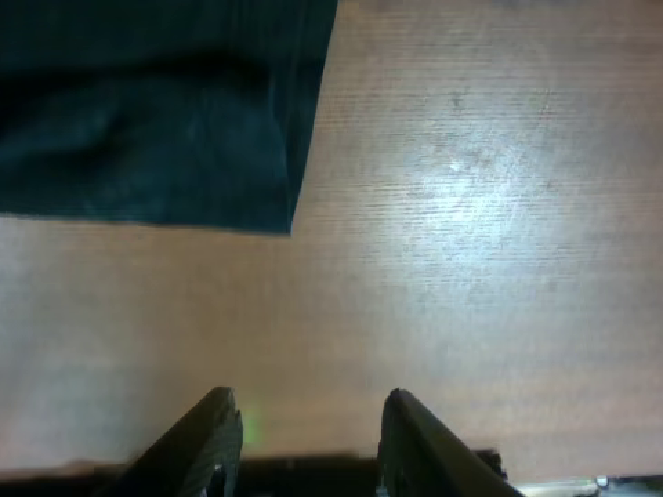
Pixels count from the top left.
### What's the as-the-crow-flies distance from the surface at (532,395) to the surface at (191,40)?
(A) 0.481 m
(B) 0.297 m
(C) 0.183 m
(B)

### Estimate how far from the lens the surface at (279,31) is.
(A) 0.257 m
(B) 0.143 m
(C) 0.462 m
(B)

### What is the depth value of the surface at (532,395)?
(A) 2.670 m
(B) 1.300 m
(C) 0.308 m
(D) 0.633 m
(C)

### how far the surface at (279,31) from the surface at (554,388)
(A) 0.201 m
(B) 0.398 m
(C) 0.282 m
(C)

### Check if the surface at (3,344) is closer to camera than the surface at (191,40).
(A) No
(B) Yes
(A)

